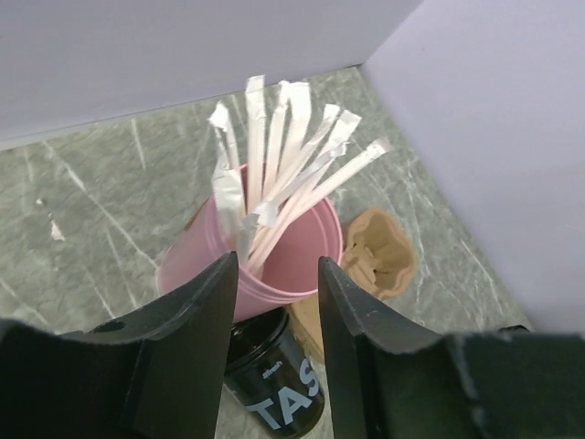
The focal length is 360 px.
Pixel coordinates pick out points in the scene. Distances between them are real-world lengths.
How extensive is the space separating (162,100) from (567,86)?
1.946 feet

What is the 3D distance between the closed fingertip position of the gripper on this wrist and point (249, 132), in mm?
123

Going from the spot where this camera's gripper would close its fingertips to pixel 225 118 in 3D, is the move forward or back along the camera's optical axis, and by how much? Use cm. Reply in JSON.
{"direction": "forward", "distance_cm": 5.6}

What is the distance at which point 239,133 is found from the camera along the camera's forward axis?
1.567 feet

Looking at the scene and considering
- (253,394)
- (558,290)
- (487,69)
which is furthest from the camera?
(558,290)

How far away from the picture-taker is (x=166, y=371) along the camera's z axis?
0.069 m

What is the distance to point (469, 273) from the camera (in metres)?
0.642

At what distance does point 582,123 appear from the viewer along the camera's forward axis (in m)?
0.551

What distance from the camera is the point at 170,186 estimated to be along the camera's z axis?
0.395 metres

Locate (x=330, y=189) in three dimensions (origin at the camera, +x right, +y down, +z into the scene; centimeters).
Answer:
(3.1, -2.5, 28.4)

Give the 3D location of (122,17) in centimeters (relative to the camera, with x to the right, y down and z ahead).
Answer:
(-13.7, -16.5, 28.6)

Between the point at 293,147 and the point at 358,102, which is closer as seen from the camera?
the point at 293,147

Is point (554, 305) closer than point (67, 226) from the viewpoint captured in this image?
No

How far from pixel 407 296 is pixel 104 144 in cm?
44.4

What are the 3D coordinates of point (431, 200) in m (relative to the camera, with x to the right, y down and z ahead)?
(0.263, -0.039, 0.668)

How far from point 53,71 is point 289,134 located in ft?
0.695

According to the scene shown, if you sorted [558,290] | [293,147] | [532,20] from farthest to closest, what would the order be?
[558,290] > [532,20] > [293,147]

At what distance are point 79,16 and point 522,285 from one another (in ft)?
2.686

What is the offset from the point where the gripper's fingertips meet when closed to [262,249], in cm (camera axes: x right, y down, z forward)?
(-1.7, 0.4, 14.0)

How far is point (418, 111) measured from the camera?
707mm

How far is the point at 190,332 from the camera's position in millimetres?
84

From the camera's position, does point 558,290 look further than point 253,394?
Yes

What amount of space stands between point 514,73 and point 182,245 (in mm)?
596

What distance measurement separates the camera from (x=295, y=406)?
0.992 feet

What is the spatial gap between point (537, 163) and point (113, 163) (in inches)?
25.91

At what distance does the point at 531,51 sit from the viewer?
1.815 feet

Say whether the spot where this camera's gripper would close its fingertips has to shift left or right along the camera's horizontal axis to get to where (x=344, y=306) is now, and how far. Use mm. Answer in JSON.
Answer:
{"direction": "right", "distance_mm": 19}
